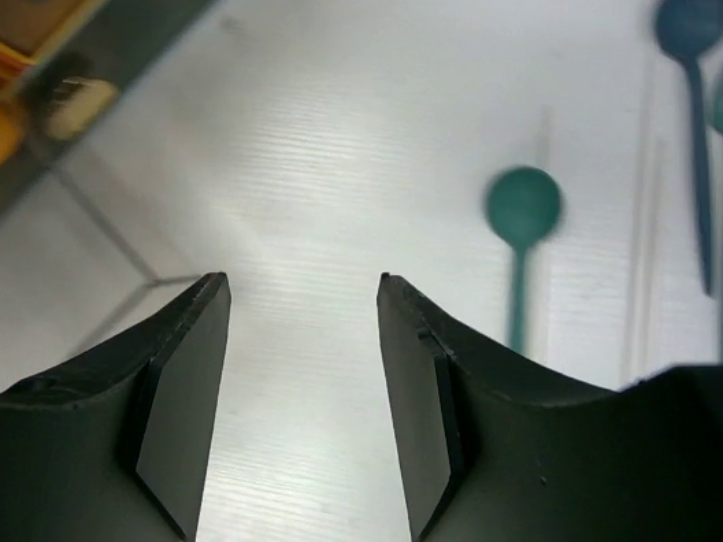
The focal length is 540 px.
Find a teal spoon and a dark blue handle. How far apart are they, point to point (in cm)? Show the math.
Teal spoon: pixel (522, 203), depth ≈ 29.2 cm
Dark blue handle: pixel (693, 73), depth ≈ 29.6 cm
Difference across the image ≈ 12.2 cm
Depth difference = 29.6 - 29.2 = 0.4 cm
Straight-line distance = √(difference across the image² + depth difference²) = √(12.2² + 0.4²) = 12.2 cm
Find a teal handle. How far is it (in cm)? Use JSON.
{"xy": [516, 329], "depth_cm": 30.0}
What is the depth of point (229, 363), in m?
0.325
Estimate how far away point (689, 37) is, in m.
0.294
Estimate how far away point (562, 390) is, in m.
0.067
